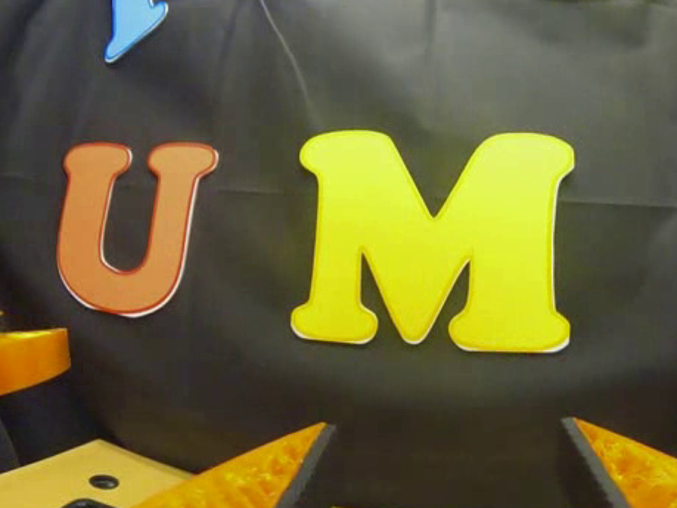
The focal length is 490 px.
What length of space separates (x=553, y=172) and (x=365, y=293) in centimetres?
30.5

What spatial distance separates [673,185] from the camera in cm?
49.8

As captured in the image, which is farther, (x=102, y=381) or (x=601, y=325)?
(x=102, y=381)

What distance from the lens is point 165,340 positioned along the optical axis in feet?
2.230

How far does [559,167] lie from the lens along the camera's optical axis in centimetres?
54.5

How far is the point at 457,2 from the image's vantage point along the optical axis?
0.618 m

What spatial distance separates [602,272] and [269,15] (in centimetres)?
67.5

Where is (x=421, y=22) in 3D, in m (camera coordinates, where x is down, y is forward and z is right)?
(-0.399, 0.630, 0.110)

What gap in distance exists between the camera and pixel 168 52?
0.730 meters

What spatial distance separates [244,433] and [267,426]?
4.8cm

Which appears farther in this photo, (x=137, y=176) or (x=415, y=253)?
(x=137, y=176)

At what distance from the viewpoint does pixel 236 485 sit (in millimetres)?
111

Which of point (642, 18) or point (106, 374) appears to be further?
point (106, 374)

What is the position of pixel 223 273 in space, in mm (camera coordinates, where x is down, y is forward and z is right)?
(34, 665, -167)

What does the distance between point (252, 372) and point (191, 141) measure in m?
0.399

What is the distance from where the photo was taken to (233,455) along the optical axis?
0.682 metres

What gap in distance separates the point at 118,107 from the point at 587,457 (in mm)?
872

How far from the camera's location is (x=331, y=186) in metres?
0.633

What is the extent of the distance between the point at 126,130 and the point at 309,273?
17.19 inches

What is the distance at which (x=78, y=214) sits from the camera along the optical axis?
73.8 cm

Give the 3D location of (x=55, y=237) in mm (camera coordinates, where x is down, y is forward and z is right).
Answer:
(-22, 755, -531)
